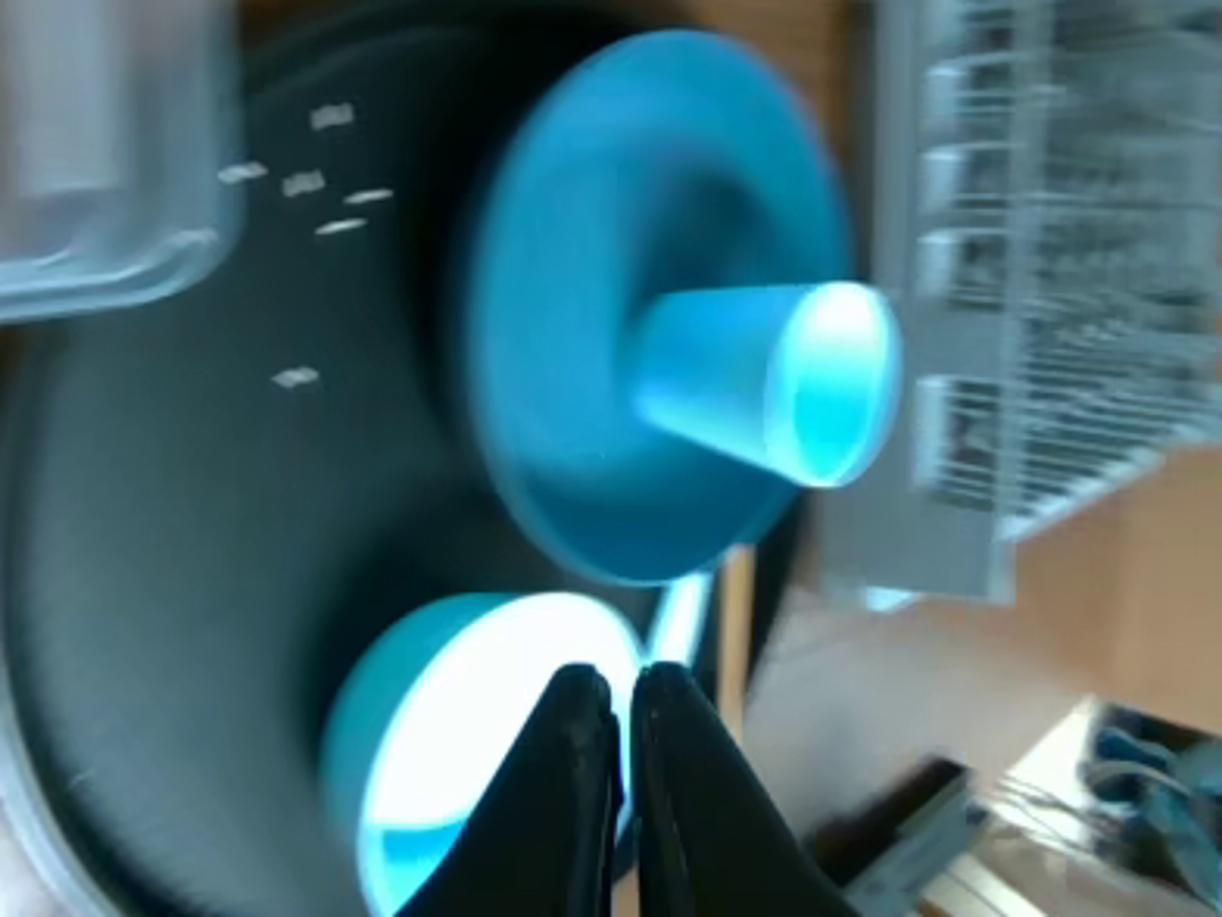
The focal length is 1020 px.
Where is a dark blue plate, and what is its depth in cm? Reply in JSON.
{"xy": [668, 182], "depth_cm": 41.9}
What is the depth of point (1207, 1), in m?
0.756
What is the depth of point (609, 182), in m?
0.400
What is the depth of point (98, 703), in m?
0.280
